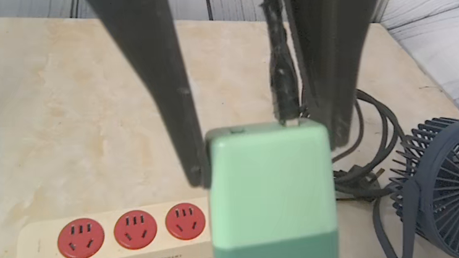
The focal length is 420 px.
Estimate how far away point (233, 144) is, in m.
0.129
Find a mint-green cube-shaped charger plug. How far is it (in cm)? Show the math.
Position in the image: (275, 221)
Opposite edges: (210, 209), (334, 197)
Apparent size = √((334 - 210)² + (209 - 197)²) = 125 px
True size ≈ 3.9 cm
Distance from the camera = focal length × true size / apparent size = 420 × 3.9 / 125 = 13.1 cm
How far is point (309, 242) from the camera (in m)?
0.132
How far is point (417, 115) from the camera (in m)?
0.614
